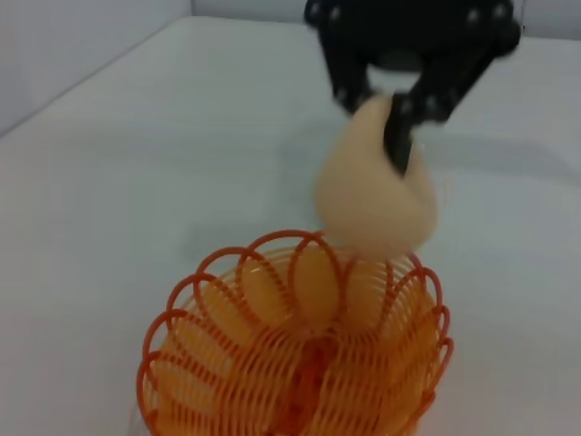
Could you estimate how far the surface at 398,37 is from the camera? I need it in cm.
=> It's roughly 36.2 cm from the lens.
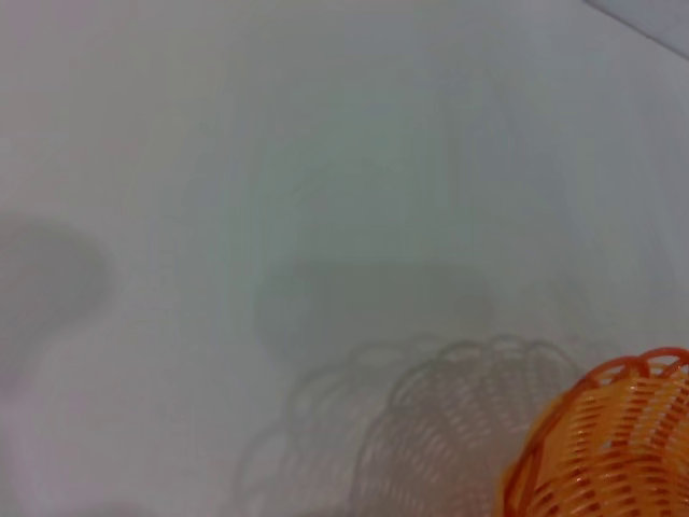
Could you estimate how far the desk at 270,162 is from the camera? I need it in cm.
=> It's roughly 26.4 cm from the lens.
